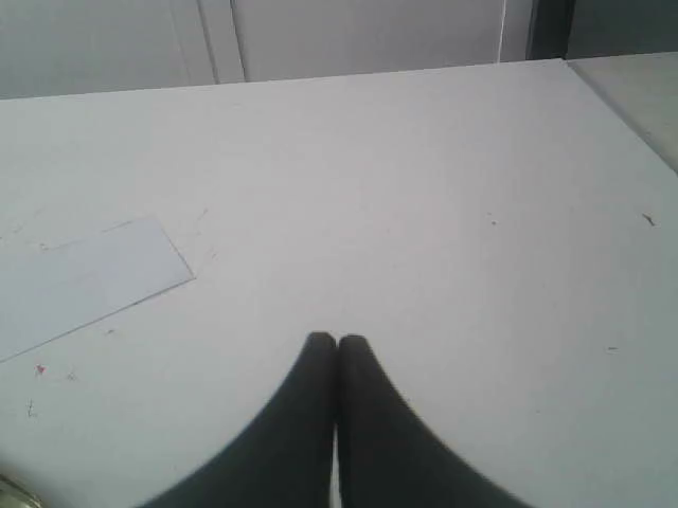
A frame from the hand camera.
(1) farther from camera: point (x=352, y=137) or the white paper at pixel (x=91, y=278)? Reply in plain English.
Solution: In this photo, of point (x=352, y=137) and the white paper at pixel (x=91, y=278), the more distant one is point (x=352, y=137).
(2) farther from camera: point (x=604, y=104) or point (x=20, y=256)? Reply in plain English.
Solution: In this photo, of point (x=604, y=104) and point (x=20, y=256), the more distant one is point (x=604, y=104).
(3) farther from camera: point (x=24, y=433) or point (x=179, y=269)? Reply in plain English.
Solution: In this photo, of point (x=24, y=433) and point (x=179, y=269), the more distant one is point (x=179, y=269).
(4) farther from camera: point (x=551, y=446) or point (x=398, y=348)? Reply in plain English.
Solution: In this photo, of point (x=551, y=446) and point (x=398, y=348), the more distant one is point (x=398, y=348).
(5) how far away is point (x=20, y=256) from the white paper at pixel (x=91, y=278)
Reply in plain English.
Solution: From the white paper at pixel (x=91, y=278) to point (x=20, y=256) it is 8.5 centimetres.
